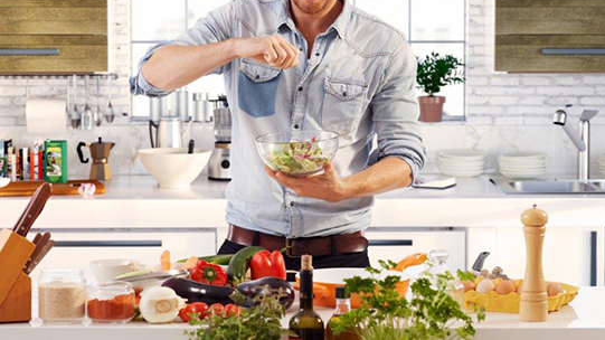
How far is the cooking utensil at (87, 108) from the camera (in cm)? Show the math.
Endpoints: (87, 75), (87, 129)
True span ≈ 32.7 cm
Span in pixels = 129 − 75 = 54 px
Focal length ≈ 980 px
Depth = focal length × true span / span in pixels = 980 × 32.7 / 54 = 593.4 cm
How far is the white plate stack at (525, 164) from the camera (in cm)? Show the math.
Endpoints: (497, 165), (546, 165)
True span ≈ 28.4 cm
Span in pixels = 546 − 497 = 49 px
Depth = focal length × true span / span in pixels = 980 × 28.4 / 49 = 568.0 cm
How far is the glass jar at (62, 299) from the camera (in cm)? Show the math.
Endpoints: (62, 268), (62, 322)
True span ≈ 14.1 cm
Span in pixels = 322 − 268 = 54 px
Depth = focal length × true span / span in pixels = 980 × 14.1 / 54 = 255.9 cm
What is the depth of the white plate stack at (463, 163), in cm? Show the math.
Endpoints: (436, 163), (485, 163)
True span ≈ 28.9 cm
Span in pixels = 485 − 436 = 49 px
Depth = focal length × true span / span in pixels = 980 × 28.9 / 49 = 578.0 cm
